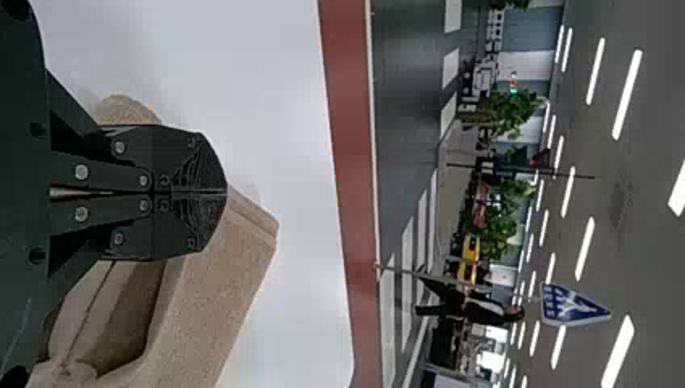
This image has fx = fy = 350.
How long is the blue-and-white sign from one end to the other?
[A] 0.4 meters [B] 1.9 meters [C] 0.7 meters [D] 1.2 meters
A
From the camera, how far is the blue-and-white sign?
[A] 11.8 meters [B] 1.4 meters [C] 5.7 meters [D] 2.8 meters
D
